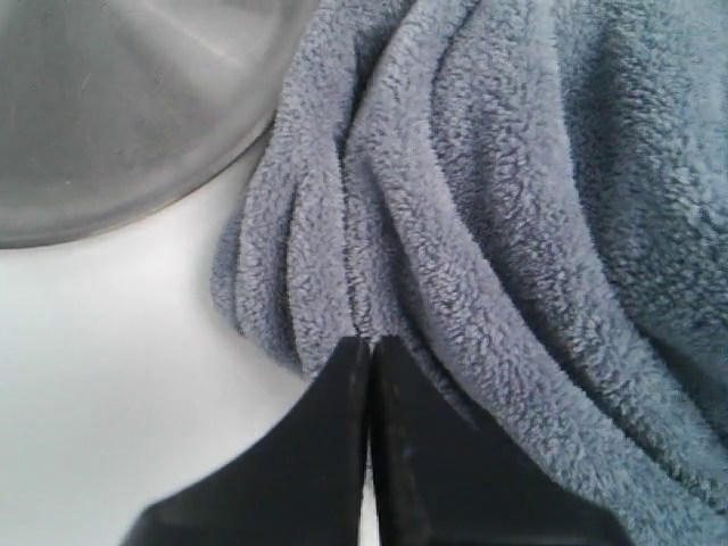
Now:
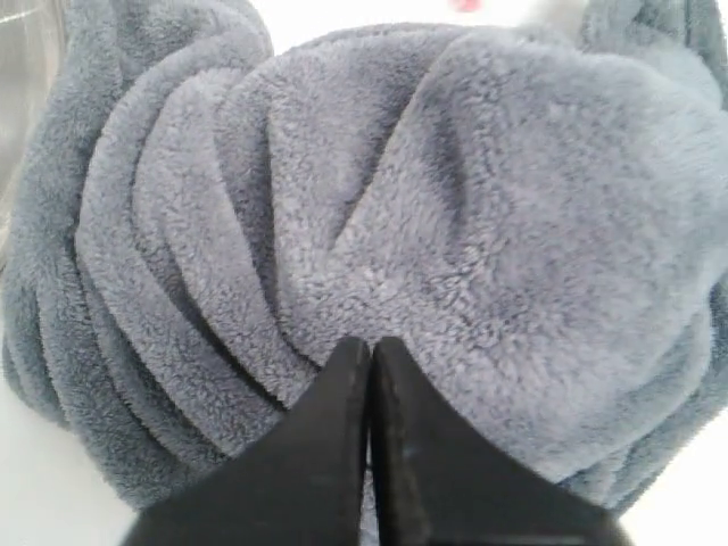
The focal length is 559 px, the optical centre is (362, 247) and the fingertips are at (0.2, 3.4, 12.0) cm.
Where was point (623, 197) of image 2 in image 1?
out of view
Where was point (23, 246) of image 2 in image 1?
[299, 128]
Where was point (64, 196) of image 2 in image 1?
[341, 87]
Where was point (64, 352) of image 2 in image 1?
[317, 258]
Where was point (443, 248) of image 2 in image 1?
out of view
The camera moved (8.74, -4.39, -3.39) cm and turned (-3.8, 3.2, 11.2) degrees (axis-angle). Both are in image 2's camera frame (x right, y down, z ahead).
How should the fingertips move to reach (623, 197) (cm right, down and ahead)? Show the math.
Match in image 1: out of view, so can't triangulate
Depth: about 15.0 cm
Right of the camera = (x - centre x) * depth / focal length = (623 - 362) * 15.0 / 559 = 7.0 cm
Down from the camera = (y - centre y) * depth / focal length = (197 - 247) * 15.0 / 559 = -1.3 cm
Offset = (right, down, depth) - fingertips = (7.0, -1.3, 15.0) - (0.2, 3.4, 12.0) = (6.8, -4.7, 3.0) cm
Between the fingers? no
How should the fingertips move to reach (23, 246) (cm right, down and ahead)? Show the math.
Match in image 1: (299, 128)
Lens distortion: small
Corrected for the turn = (299, 128) rotated by (3.8, -3.2, -11.2) degrees = (240, 106)
Parallax in x = 240 - 23 = 217 px
Pixels from centre = 240 - 362 = -122 px
Depth = (focal length * move right - pixels from centre * move ahead) / parallax = (559 * 8.74 - (-122) * (-3.39)) / 217 = (4885.66 - 413.58) / 217 = 4472.08 / 217 = 20.6 cm
Right of the camera: about -12.3 cm
Down from the camera: about -0.1 cm
Offset = (right, down, depth) - fingertips = (-12.3, -0.1, 20.6) - (0.2, 3.4, 12.0) = (-12.5, -3.5, 8.6) cm
Between the fingers? no
